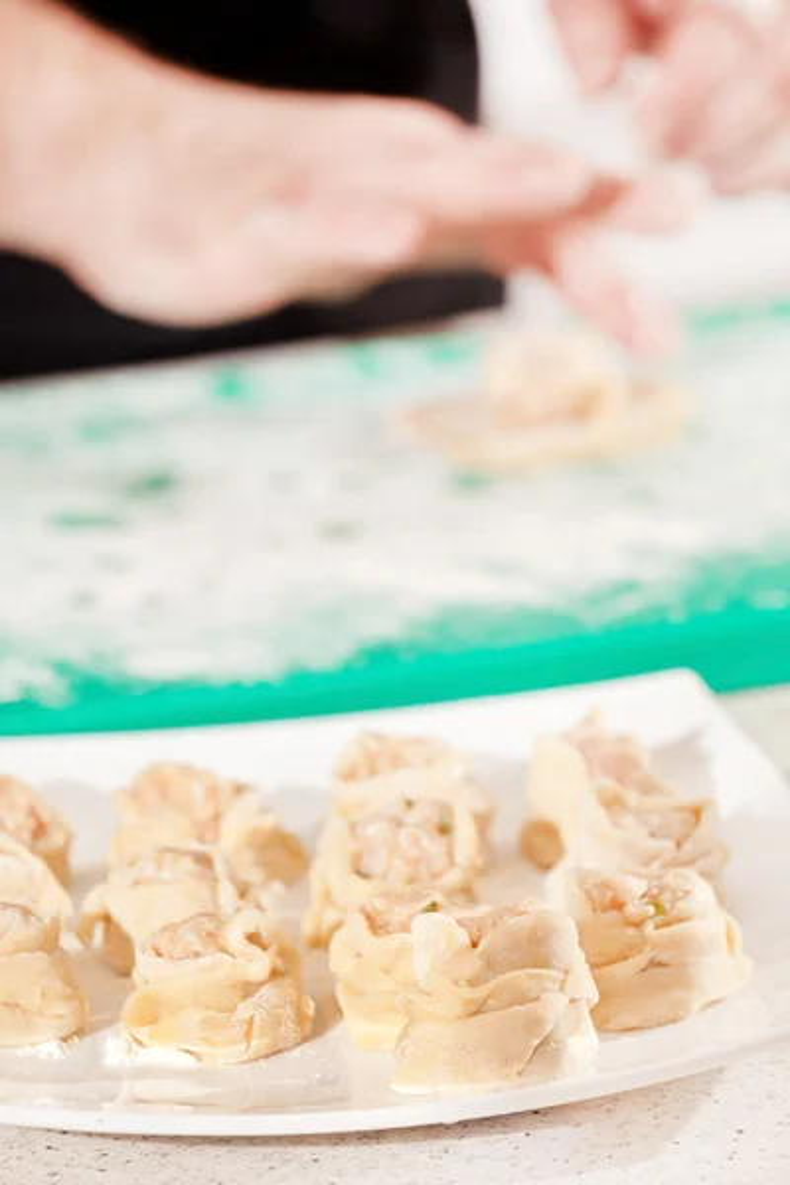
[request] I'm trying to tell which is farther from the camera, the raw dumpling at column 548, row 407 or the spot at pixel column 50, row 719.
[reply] The raw dumpling at column 548, row 407
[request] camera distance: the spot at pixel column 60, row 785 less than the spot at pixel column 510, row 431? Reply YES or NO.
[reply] YES
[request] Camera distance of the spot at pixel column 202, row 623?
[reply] 60.4 centimeters
